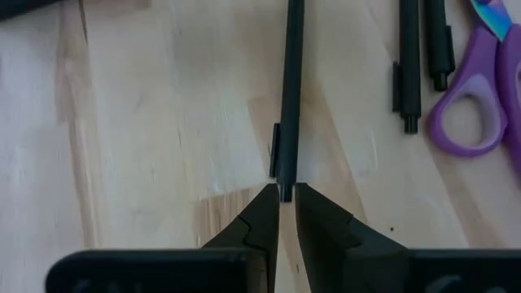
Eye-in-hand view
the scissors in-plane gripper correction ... Right by 108 mm, up by 44 mm.
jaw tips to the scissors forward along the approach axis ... 47 mm.
